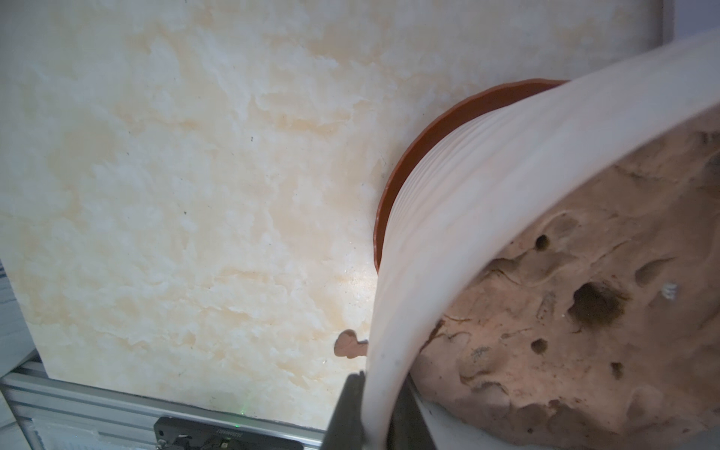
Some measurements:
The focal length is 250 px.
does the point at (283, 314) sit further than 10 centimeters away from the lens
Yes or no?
yes
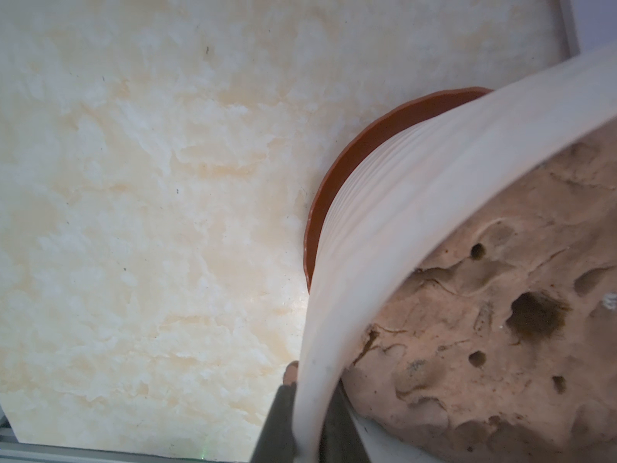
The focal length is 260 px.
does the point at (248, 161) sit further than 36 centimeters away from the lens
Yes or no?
no
